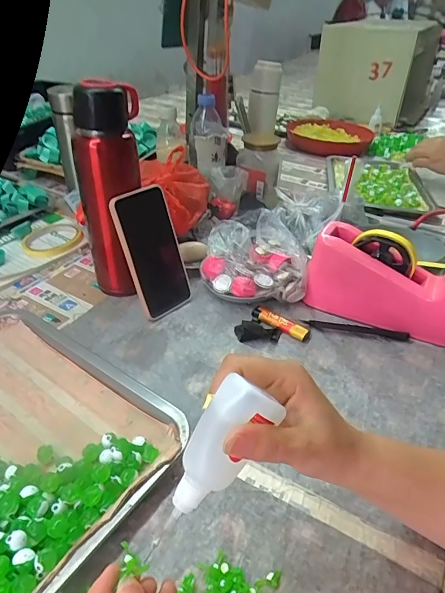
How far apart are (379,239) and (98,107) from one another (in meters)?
0.36

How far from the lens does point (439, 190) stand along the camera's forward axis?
905 mm

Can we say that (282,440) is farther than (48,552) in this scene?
No

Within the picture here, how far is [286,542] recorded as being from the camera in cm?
33.1

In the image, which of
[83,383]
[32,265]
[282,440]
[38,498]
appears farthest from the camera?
[32,265]

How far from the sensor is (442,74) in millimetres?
1926

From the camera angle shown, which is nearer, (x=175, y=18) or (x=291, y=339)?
(x=291, y=339)

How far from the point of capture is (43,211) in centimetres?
76.0

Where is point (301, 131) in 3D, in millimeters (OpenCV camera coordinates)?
(223, -464, 1151)

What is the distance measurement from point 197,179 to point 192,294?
20.2 cm

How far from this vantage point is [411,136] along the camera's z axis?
1129 mm

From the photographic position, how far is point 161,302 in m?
0.67

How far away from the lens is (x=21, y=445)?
39.3 centimetres

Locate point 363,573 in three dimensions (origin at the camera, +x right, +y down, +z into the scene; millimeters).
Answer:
(109, 213, 315)

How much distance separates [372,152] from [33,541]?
1.09m

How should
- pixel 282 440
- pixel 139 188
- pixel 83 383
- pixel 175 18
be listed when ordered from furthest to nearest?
pixel 175 18
pixel 139 188
pixel 83 383
pixel 282 440

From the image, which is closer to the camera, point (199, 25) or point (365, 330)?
point (365, 330)

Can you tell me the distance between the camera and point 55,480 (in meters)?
0.35

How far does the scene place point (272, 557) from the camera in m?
0.32

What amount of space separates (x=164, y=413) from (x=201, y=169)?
0.48m

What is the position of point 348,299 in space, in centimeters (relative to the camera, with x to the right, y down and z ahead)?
(16.4, 0.4, 53.6)

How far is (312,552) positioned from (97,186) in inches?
17.31

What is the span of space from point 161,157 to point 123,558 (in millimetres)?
629
